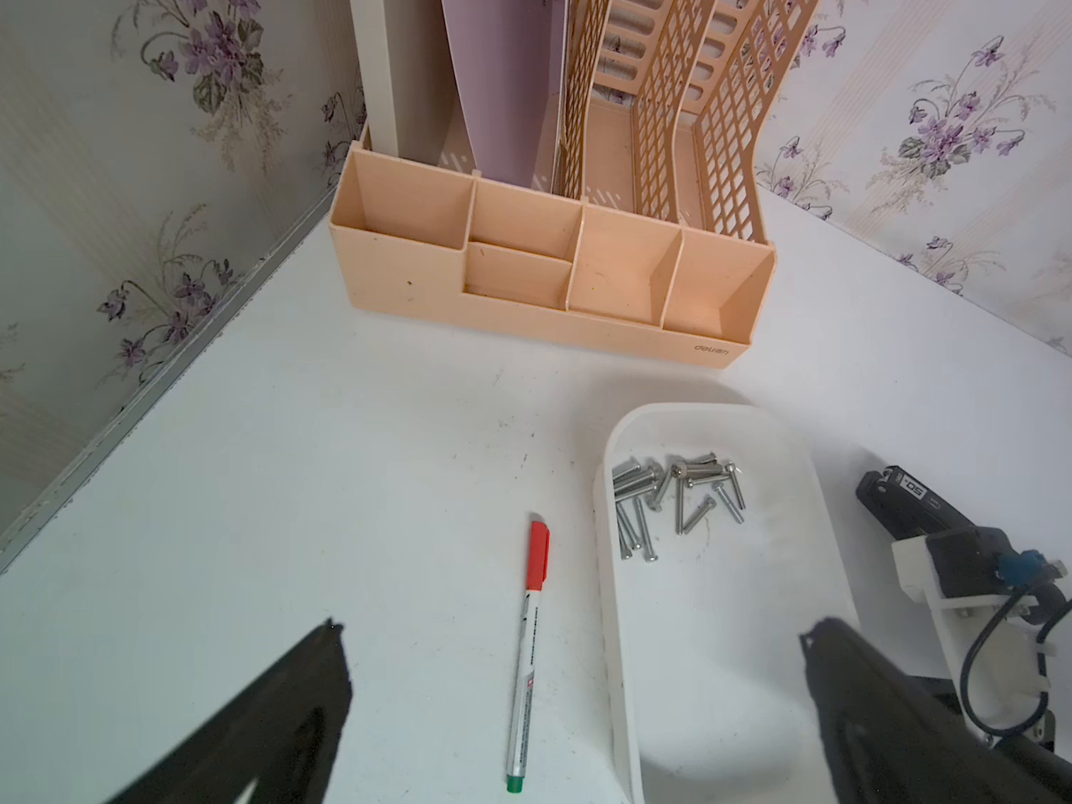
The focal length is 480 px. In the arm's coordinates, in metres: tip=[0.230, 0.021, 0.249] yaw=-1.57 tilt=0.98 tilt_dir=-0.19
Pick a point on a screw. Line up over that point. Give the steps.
Screw: at (649, 552)
Going straight down, the gripper lands at: (481, 640)
Error right in the image ≈ 0.118 m
Error up in the image ≈ 0.054 m
Image right, in the arm's axes = (cos(yaw), sin(yaw)) = (cos(-1.57), sin(-1.57)) = (0.001, -1.000)
Image up, in the arm's axes = (-sin(yaw), cos(yaw)) = (1.000, 0.001)
Move = error right × image right + error up × image up = 0.118 × (0.001, -1.000) + 0.054 × (1.000, 0.001) = (0.054, -0.118) m
Target = tip + move = (0.230, 0.021) + (0.054, -0.118) = (0.284, -0.097) m
Distance to move = √(0.054² + (-0.118)²) = 0.130 m
Lined up before moving (within 0.02 m)? 0.130 ≥ 0.02, so no
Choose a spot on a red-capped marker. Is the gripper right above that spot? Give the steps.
Red-capped marker: at (536, 572)
Going straight down, the gripper lands at: (481, 640)
Error right in the image ≈ 0.033 m
Error up in the image ≈ 0.038 m
Image right, in the arm's axes = (cos(yaw), sin(yaw)) = (cos(-1.57), sin(-1.57)) = (0.001, -1.000)
Image up, in the arm's axes = (-sin(yaw), cos(yaw)) = (1.000, 0.001)
Move = error right × image right + error up × image up = 0.033 × (0.001, -1.000) + 0.038 × (1.000, 0.001) = (0.038, -0.033) m
Target = tip + move = (0.230, 0.021) + (0.038, -0.033) = (0.268, -0.012) m
Distance to move = √(0.038² + (-0.033)²) = 0.050 m
Lined up (within 0.02 m)? 0.050 ≥ 0.02, so no
